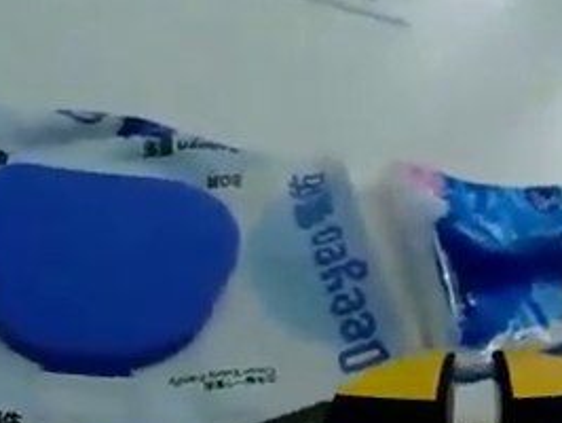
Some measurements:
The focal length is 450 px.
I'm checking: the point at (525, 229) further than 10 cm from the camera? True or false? True
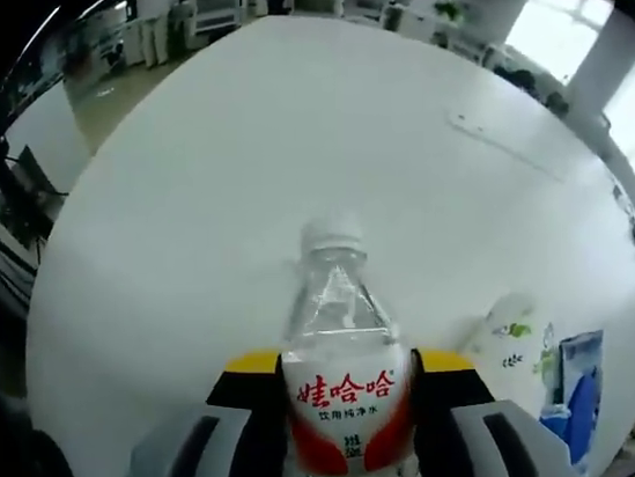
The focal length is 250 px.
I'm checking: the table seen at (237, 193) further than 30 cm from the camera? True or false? False
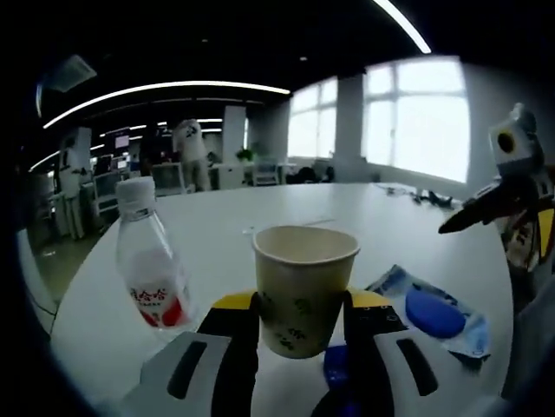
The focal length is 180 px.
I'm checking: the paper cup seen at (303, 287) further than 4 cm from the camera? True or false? True
